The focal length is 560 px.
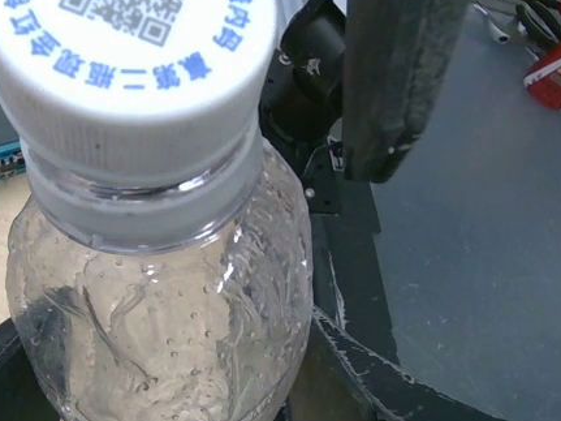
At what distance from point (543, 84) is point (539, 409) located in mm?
454

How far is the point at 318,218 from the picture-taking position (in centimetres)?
52.7

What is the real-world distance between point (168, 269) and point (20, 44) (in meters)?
0.038

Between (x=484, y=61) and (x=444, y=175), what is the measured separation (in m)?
0.249

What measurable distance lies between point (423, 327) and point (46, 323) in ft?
1.557

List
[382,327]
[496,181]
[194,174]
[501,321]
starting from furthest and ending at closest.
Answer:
1. [496,181]
2. [501,321]
3. [382,327]
4. [194,174]

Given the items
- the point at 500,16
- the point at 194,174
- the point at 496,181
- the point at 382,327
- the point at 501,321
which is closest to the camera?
the point at 194,174

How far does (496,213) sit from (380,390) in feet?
1.992

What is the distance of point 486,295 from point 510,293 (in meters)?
0.033

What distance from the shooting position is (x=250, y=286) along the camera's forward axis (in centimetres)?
8.8

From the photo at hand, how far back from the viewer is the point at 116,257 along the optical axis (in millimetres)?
75

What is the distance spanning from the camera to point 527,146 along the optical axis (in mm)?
748

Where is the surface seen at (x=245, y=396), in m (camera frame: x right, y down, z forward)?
(-0.006, 0.032, 0.096)

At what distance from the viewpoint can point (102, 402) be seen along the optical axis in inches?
3.53

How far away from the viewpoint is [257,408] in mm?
100

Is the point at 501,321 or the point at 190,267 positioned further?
the point at 501,321

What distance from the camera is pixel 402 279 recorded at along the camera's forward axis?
0.541 metres

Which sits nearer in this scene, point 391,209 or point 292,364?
point 292,364

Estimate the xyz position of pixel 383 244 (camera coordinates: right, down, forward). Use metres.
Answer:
(0.095, 0.032, 0.551)

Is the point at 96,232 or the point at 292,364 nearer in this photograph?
the point at 96,232

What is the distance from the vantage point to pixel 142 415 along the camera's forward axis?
90 millimetres

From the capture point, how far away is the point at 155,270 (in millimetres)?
77

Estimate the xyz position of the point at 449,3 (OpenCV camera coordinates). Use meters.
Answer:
(0.016, -0.020, 0.056)
